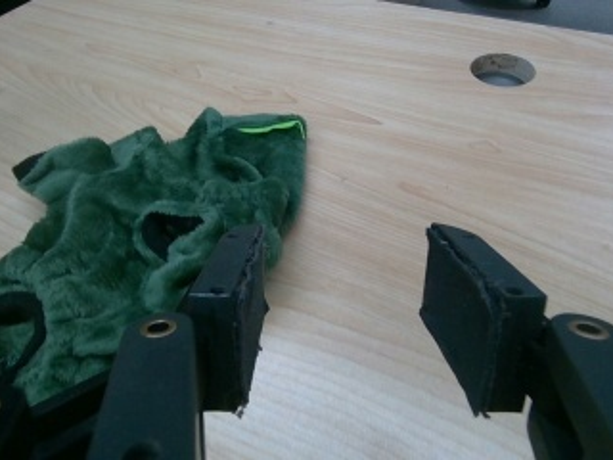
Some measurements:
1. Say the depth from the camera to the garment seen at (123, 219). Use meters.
About 0.240m.
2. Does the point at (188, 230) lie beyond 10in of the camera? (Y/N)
N
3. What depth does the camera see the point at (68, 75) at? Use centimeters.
Roughly 39.0cm.
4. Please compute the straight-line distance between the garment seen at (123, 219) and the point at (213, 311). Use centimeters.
I'd say 19.1cm.
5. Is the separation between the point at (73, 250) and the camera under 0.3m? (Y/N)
Y
